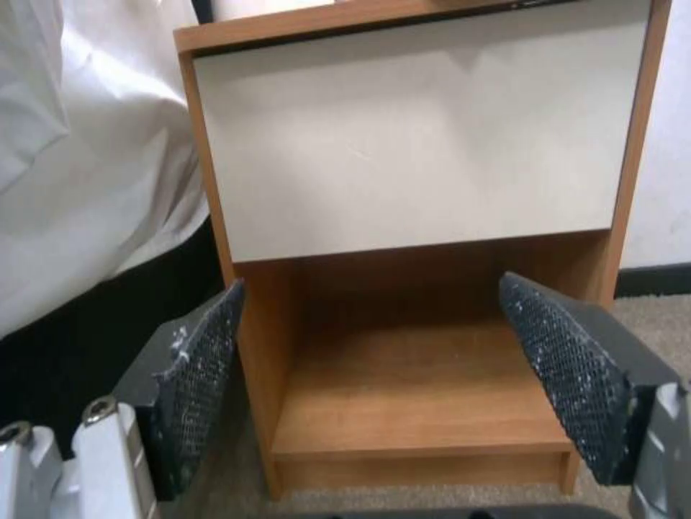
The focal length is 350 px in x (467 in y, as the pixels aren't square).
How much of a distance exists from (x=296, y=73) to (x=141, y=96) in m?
0.16

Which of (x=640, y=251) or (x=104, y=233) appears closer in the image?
(x=104, y=233)

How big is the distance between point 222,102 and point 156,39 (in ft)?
0.46

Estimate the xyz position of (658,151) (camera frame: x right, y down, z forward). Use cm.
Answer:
(54.8, -14.8, 60.5)

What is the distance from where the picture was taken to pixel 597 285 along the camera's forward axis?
35.8 centimetres

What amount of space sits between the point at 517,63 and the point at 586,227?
0.14m

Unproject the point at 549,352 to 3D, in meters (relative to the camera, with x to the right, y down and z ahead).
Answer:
(0.060, 0.020, 0.103)

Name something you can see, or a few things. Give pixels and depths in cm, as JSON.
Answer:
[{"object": "table", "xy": [418, 166], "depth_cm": 32.2}]

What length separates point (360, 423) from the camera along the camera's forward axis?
1.610 ft

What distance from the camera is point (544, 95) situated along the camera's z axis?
29.3 centimetres

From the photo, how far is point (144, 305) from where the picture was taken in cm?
38.4

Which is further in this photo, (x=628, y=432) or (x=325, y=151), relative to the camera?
(x=325, y=151)

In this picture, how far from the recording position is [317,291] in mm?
709

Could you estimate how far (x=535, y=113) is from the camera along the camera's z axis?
0.30 metres

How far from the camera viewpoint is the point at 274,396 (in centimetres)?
49.9

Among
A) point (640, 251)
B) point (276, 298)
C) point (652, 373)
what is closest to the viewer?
point (652, 373)

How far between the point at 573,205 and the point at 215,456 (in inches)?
21.40

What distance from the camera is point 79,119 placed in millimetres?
271
